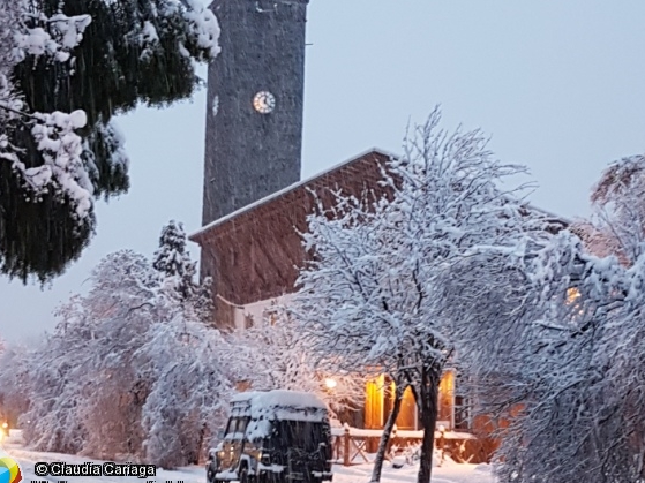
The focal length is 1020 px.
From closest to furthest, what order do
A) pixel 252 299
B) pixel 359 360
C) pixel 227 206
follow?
pixel 359 360 < pixel 252 299 < pixel 227 206

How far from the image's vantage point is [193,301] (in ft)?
161

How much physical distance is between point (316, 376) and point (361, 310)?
894 cm

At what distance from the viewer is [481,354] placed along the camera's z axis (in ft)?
44.9

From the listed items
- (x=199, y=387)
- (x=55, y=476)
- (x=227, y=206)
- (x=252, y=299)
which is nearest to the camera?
(x=55, y=476)

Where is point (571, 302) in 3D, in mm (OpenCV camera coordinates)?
(3042, 747, 12478)

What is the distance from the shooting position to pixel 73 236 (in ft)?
36.2

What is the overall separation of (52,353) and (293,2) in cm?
3189

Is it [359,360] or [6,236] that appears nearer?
[6,236]

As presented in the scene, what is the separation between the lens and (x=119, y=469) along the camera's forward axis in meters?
23.5

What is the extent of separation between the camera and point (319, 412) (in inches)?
903

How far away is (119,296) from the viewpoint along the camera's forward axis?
3662 centimetres

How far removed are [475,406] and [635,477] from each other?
3940mm

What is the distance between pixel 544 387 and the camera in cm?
1343

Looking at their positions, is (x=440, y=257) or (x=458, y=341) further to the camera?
(x=440, y=257)

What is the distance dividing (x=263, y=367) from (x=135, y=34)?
2358cm

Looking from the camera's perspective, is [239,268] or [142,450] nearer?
[142,450]

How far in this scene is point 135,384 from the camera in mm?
34533

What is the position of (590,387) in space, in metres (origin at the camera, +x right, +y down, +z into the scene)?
(3.28, 1.79, 12.51)

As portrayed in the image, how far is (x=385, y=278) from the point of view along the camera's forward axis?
75.0 feet

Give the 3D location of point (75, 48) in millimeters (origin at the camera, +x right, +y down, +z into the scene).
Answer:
(-2506, -1955, 10334)

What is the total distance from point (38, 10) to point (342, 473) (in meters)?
22.4

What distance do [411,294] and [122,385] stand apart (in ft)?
49.8
